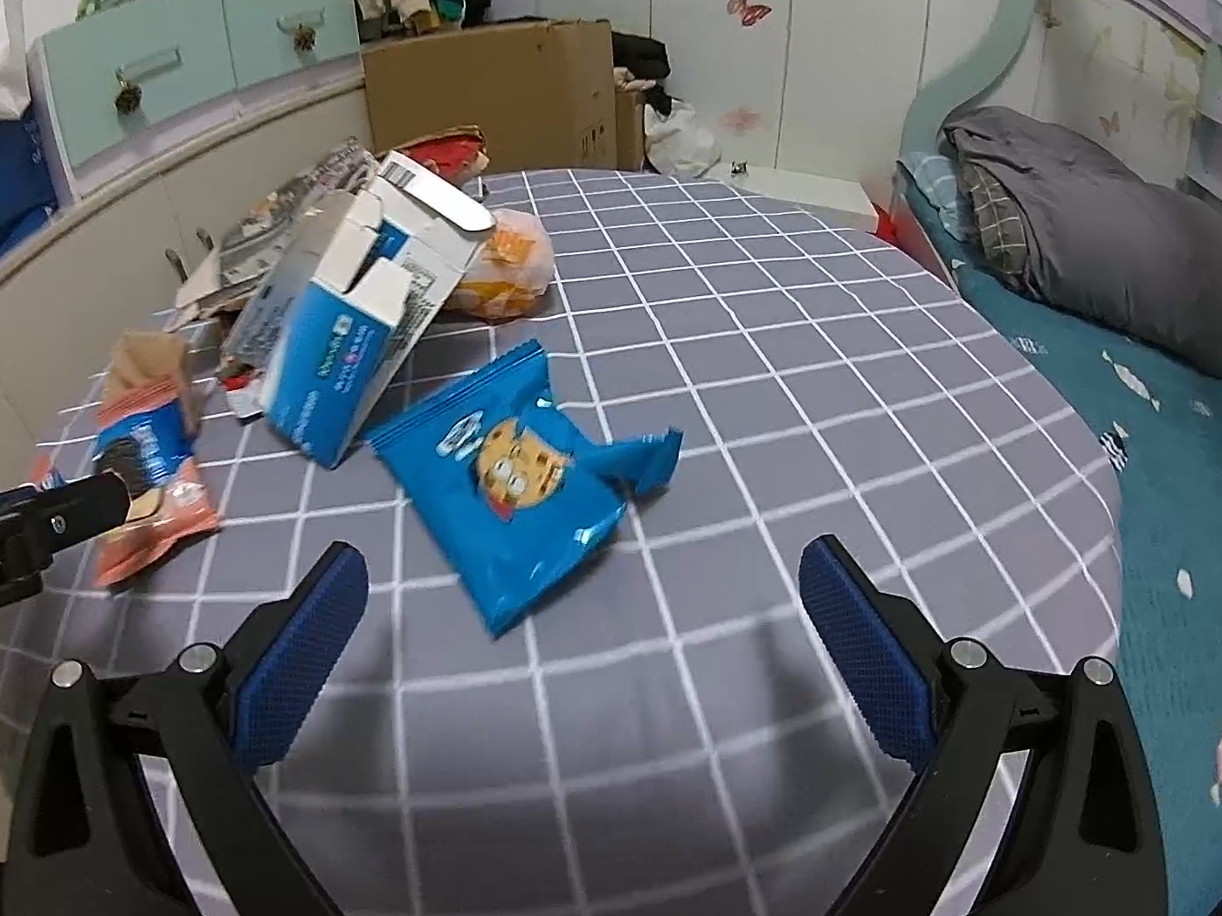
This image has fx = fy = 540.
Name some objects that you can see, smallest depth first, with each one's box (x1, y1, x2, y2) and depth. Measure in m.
blue snack bag: [366, 341, 682, 637]; 0.148 m
red snack bag: [96, 376, 220, 586]; 0.173 m
blue and white box: [261, 153, 494, 467]; 0.190 m
orange plastic bread bag: [445, 209, 555, 322]; 0.241 m
red snack bag: [398, 126, 489, 188]; 0.256 m
brown cardboard box: [362, 22, 616, 172]; 0.870 m
brown cardboard box: [616, 90, 646, 171]; 1.200 m
white plastic bag: [645, 100, 721, 179]; 1.311 m

